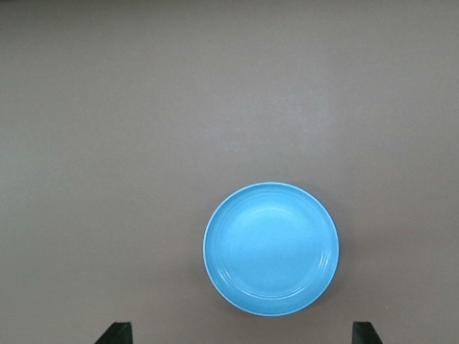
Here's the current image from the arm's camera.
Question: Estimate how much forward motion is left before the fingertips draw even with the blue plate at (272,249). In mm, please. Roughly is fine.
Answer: about 391 millimeters

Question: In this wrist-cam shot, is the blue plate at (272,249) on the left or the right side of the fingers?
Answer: right

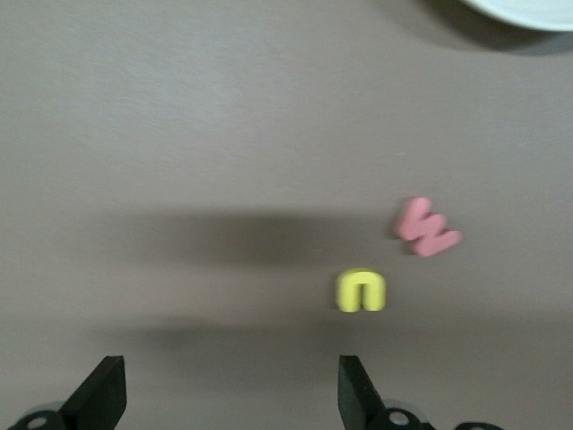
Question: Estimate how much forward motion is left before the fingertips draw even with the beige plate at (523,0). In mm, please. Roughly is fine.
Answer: about 38 millimeters

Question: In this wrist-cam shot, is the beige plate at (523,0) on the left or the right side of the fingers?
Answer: right

